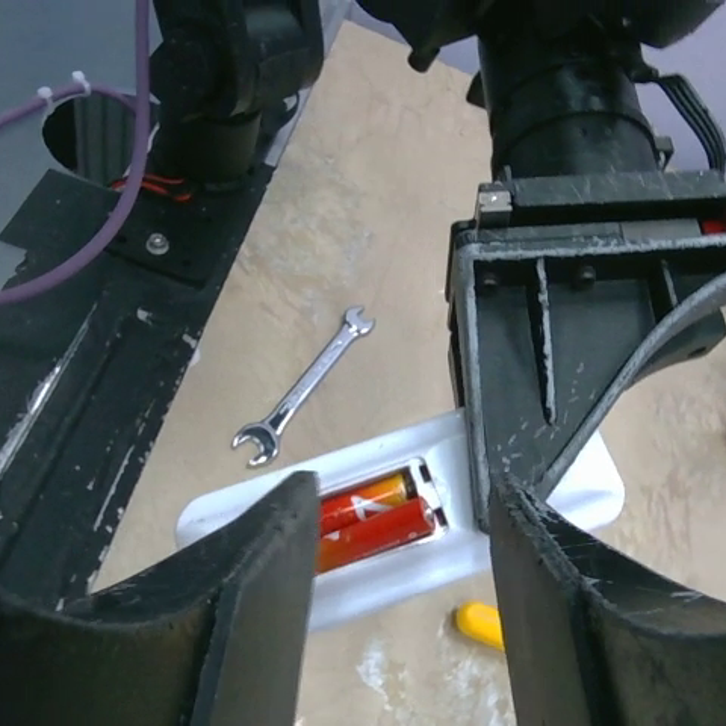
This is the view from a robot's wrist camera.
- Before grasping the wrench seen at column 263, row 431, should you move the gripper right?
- No.
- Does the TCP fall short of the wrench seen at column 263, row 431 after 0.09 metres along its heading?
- Yes.
